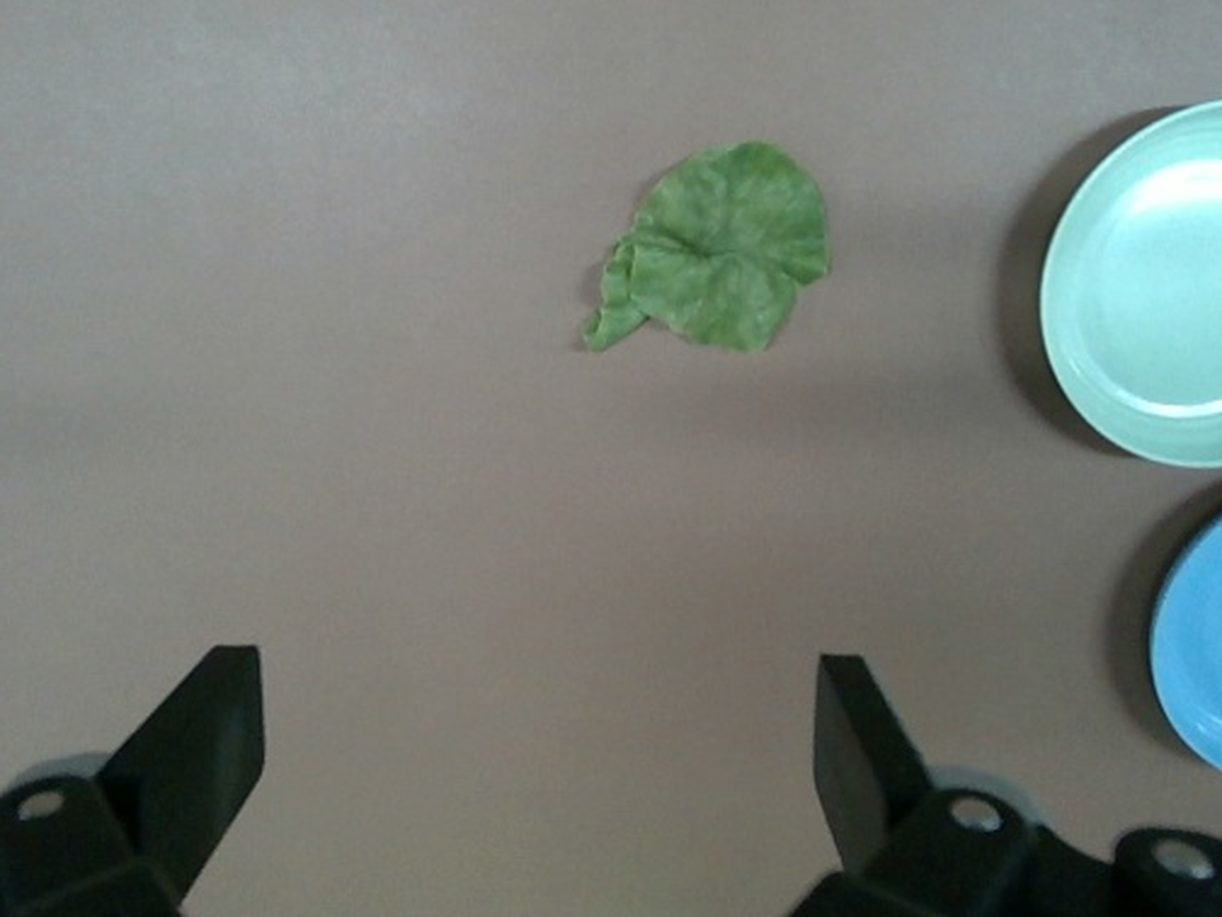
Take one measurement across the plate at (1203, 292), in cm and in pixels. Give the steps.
Actual span ≈ 19.6 cm
Opposite edges: (1203, 105), (1203, 464)
Apparent span = 464 − 105 = 359 px
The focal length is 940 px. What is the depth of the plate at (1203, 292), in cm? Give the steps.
Distance from the camera = focal length × actual span ÷ apparent span = 940 × 19.6 ÷ 359 = 51.3 cm
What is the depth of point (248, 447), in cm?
54.3
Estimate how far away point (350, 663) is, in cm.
56.9
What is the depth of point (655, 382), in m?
0.537
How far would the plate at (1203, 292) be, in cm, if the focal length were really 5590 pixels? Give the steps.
Distance from the camera = focal length × actual span ÷ apparent span = 5590 × 19.6 ÷ 359 = 305.2 cm
